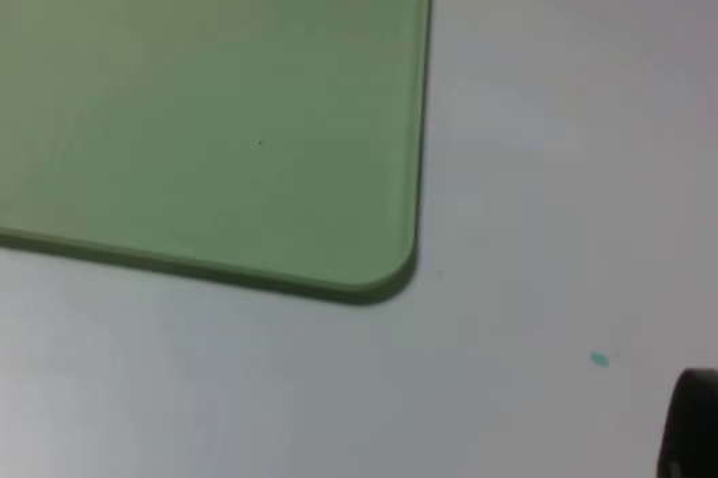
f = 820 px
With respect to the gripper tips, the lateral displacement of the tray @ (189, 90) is 5.8 cm to the left.
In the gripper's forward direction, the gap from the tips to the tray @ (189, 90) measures 36.0 cm.
